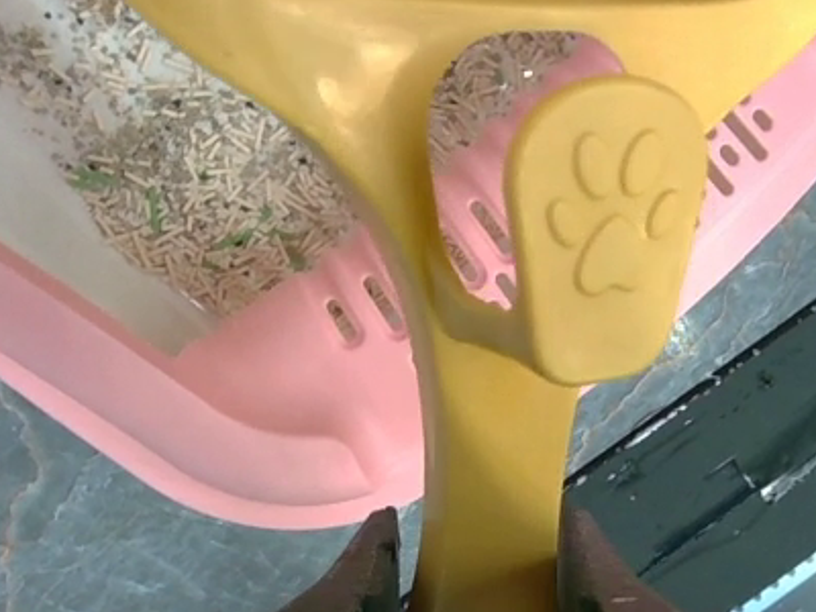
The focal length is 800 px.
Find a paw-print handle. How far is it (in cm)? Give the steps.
Pixel: (608, 156)
Endpoints: (604, 78), (604, 380)
Apparent size = 380 - 78 = 302 px
Real size ≈ 3.1 cm
Distance from the camera = focal length * real size / apparent size = 800 * 3.1 / 302 = 8.2 cm
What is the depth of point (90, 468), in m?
0.302
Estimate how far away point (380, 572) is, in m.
0.111
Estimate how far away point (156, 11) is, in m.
0.075
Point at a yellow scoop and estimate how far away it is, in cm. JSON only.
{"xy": [341, 27], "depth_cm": 7.6}
